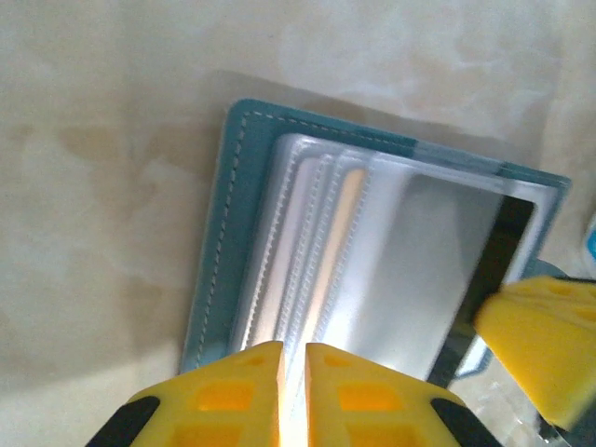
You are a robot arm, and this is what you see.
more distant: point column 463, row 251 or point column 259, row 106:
Point column 463, row 251.
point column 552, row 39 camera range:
13.6 cm.
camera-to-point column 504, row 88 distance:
13.1 cm.
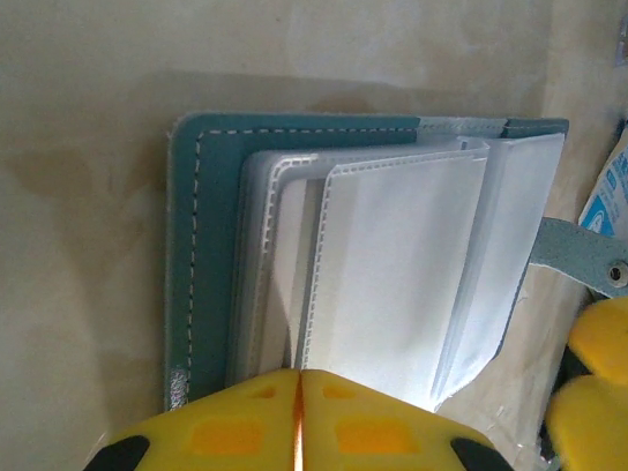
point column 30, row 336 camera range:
6.5 cm.
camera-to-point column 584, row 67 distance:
19.3 cm.
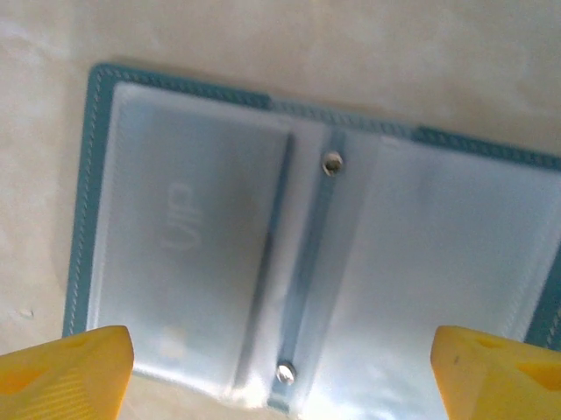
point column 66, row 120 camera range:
11.8 cm.
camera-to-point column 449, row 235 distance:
9.9 cm.
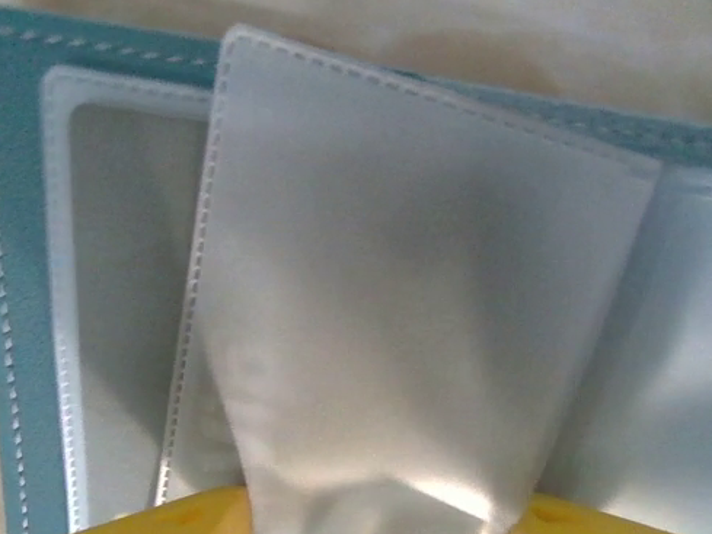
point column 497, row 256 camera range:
7.4 cm.
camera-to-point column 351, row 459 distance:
8.0 cm.
